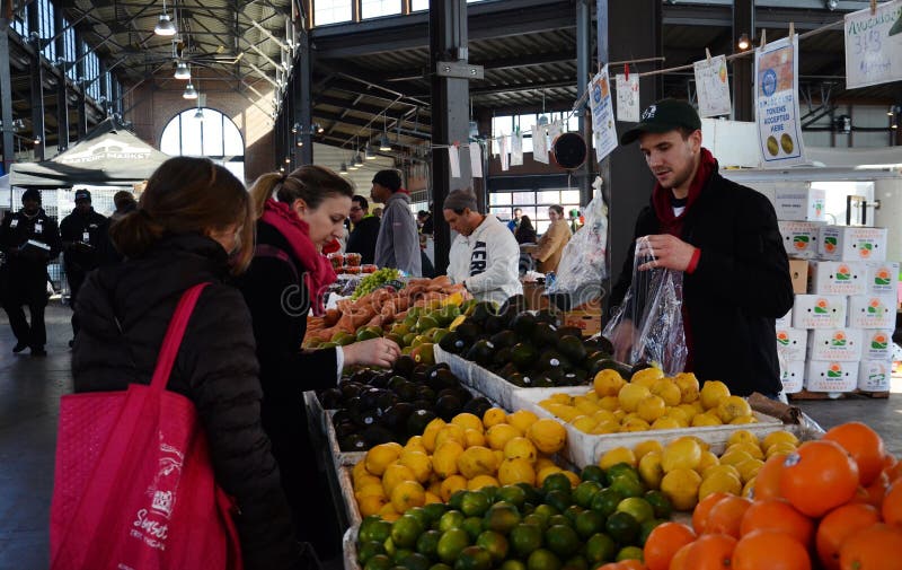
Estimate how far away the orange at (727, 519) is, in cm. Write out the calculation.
Edges: (705, 533), (750, 502)
Physical size ≈ 8.9 cm
Apparent size = √((750 − 705)² + (533 − 502)²) = 55 px
Focal length ≈ 800 px
Depth = focal length × physical size / apparent size = 800 × 8.9 / 55 = 129.5 cm
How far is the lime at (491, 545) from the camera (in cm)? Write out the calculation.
Edges: (480, 533), (507, 556)
Physical size ≈ 6.9 cm
Apparent size = √((507 − 480)² + (556 − 533)²) = 35 px
Depth = focal length × physical size / apparent size = 800 × 6.9 / 35 = 157.7 cm
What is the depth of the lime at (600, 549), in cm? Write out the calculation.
Edges: (584, 556), (617, 545)
Physical size ≈ 6.7 cm
Apparent size = √((617 − 584)² + (556 − 545)²) = 35 px
Depth = focal length × physical size / apparent size = 800 × 6.7 / 35 = 153.1 cm
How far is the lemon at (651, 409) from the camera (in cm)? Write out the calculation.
Edges: (640, 418), (663, 399)
Physical size ≈ 8.1 cm
Apparent size = √((663 − 640)² + (418 − 399)²) = 30 px
Depth = focal length × physical size / apparent size = 800 × 8.1 / 30 = 216.0 cm
